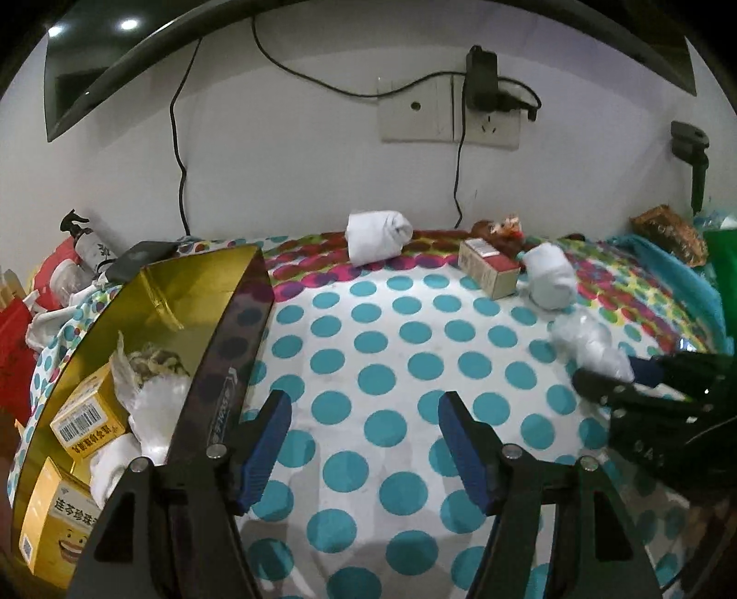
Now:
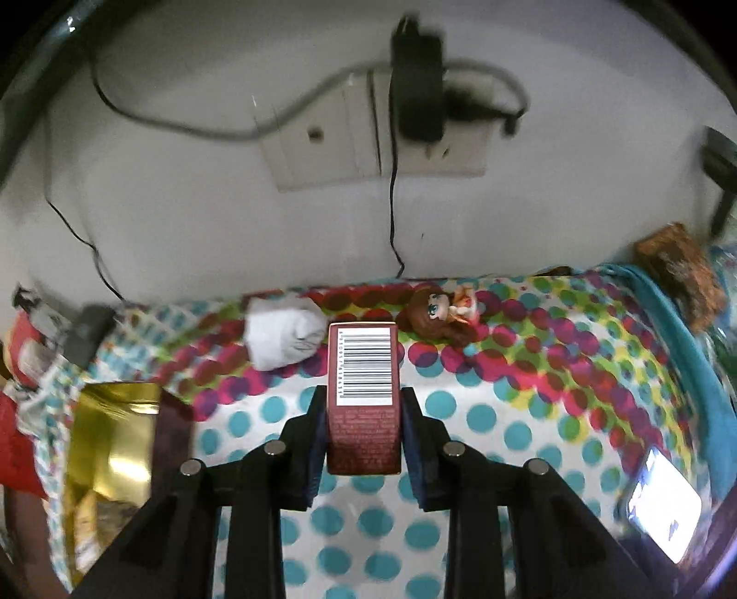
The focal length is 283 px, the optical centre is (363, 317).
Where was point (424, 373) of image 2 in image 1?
hidden
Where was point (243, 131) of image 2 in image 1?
[367, 94]
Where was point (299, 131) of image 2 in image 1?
[405, 102]
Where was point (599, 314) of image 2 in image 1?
[611, 262]
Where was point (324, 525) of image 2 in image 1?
[423, 369]
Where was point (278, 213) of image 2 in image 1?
[376, 158]
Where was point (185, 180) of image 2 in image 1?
[309, 121]
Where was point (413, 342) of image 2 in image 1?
hidden
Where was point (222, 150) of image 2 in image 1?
[347, 104]
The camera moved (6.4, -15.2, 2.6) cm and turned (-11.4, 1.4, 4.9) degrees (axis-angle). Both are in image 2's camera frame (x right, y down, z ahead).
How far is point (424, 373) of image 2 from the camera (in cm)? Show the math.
Match in image 1: hidden, so can't triangulate
Estimated depth ≈ 22.4 cm
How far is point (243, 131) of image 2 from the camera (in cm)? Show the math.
Match in image 1: (367, 94)
Lens distortion: too large to triangulate
Estimated depth ≈ 16.3 cm
